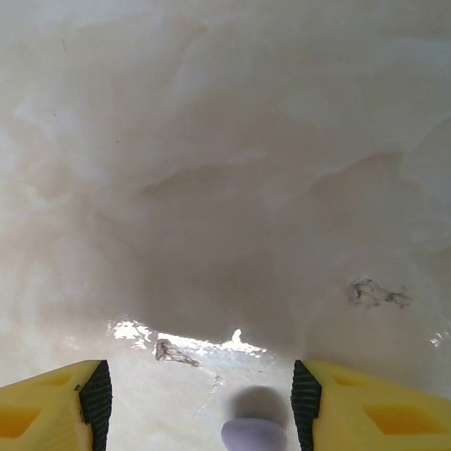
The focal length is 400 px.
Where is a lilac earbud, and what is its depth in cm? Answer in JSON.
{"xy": [254, 441], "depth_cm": 10.3}
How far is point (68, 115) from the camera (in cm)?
9.7
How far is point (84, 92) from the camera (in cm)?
9.4
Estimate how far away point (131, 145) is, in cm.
9.4
